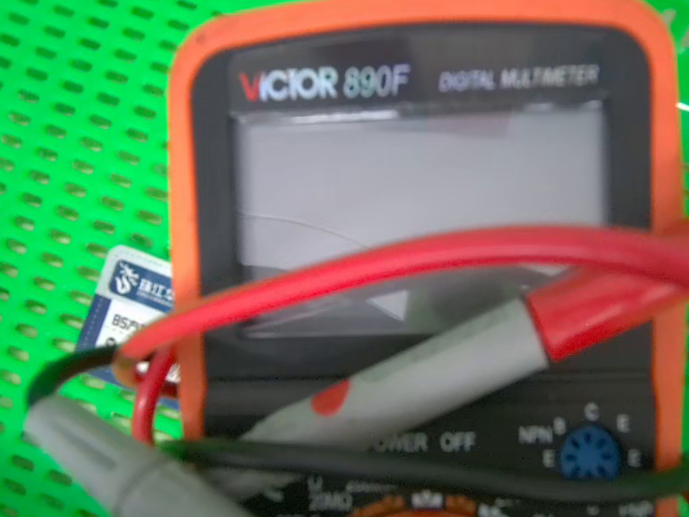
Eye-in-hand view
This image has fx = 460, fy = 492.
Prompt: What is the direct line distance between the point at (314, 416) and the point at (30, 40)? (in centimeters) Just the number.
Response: 20.9

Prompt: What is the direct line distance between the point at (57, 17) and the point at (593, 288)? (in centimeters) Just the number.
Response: 22.8

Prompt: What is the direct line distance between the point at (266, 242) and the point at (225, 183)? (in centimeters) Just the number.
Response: 1.2

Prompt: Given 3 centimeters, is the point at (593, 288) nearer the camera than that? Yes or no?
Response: No.

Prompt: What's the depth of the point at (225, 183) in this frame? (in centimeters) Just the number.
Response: 8.9

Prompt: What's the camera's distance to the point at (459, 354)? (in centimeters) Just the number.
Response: 6.6

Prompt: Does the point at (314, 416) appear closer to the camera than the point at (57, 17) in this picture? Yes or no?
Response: Yes.

